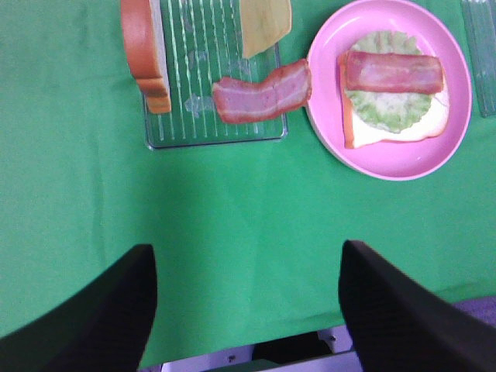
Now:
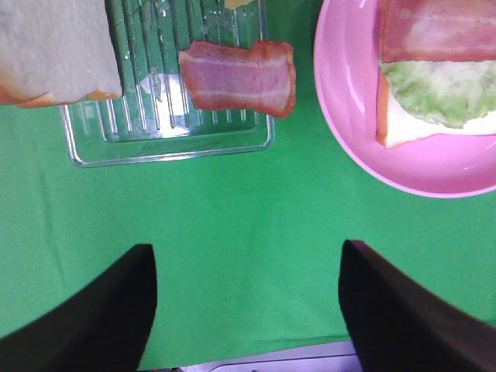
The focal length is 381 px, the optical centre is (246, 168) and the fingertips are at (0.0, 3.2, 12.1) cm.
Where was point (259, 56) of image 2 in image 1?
[276, 78]
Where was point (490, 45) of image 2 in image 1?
[406, 83]
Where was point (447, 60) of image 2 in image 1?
[383, 92]
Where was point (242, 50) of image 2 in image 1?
[255, 84]
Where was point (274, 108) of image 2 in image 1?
[293, 103]
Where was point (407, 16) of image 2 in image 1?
[358, 63]
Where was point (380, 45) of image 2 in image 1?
[344, 81]
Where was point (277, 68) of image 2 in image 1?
[294, 78]
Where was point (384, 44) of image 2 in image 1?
[347, 79]
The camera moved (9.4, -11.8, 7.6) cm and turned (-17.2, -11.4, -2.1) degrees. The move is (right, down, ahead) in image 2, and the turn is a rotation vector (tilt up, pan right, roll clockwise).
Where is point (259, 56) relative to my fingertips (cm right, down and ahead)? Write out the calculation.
Same point in image 1: (276, 78)
Lens distortion: small
With the camera's turn undone = (276, 78) rotated by (17.2, 11.4, 2.1) degrees = (371, -61)
Parallax in y = -61 − 56 = -117 px
Pixels from centre = -61 − 168 = -229 px
Depth = (focal length × move down − pixels from centre × move ahead) ÷ parallax = (381 × (-11.8) − (-229) × 7.6) ÷ (-117) = (-4495.8 − (-1740.4)) ÷ (-117) = -2755.4 ÷ (-117) = 23.6 cm
Right of the camera = (x − centre x) × depth ÷ focal length = (259 − 246) × 23.6 ÷ 381 = 0.8 cm
Down from the camera = (y − centre y) × depth ÷ focal length = (56 − 168) × 23.6 ÷ 381 = -6.9 cm
Offset = (right, down, depth) − fingertips = (0.8, -6.9, 23.6) − (0.0, 3.2, 12.1) = (0.8, -10.1, 11.5) cm
Between the fingers? no
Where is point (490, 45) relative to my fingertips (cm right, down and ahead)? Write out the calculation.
Same point in image 1: (406, 83)
Lens distortion: small
With the camera's turn undone = (406, 83) rotated by (17.2, 11.4, 2.1) degrees = (542, -61)
Parallax in y = -61 − 45 = -106 px
Pixels from centre = -61 − 168 = -229 px
Depth = (focal length × move down − pixels from centre × move ahead) ÷ parallax = (381 × (-11.8) − (-229) × 7.6) ÷ (-106) = (-4495.8 − (-1740.4)) ÷ (-106) = -2755.4 ÷ (-106) = 26.0 cm
Right of the camera ≈ 16.4 cm
Down from the camera ≈ -8.3 cm
Offset = (right, down, depth) − fingertips = (16.4, -8.3, 26.0) − (0.0, 3.2, 12.1) = (16.4, -11.5, 13.9) cm
Between the fingers? no
